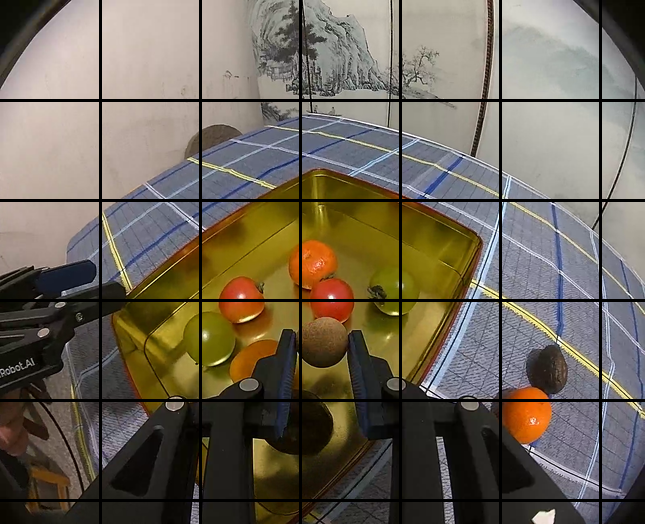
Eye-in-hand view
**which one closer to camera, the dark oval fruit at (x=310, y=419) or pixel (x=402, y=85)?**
The dark oval fruit at (x=310, y=419).

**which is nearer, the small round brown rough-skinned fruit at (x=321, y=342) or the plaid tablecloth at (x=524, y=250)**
The small round brown rough-skinned fruit.

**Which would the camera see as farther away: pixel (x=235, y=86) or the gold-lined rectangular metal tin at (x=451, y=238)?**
Pixel (x=235, y=86).

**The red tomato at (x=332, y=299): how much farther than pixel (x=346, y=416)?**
0.026 m.

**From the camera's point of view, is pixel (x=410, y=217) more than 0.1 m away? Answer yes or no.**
Yes.

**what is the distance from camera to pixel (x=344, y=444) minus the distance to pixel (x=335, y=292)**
-0.040 m.

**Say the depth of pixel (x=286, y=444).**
0.106 m.

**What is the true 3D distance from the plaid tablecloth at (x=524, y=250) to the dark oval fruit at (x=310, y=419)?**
0.287 m.

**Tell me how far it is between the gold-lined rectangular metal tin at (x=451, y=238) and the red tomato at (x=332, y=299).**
0.113 m.

